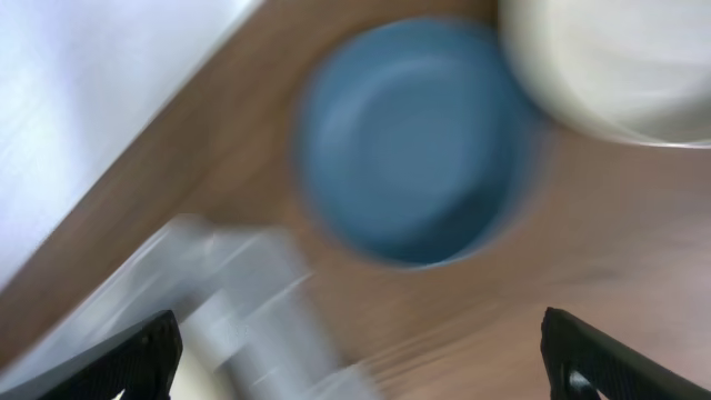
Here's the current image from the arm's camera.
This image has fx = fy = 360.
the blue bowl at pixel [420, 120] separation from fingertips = 28 centimeters
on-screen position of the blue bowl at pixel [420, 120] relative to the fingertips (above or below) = above
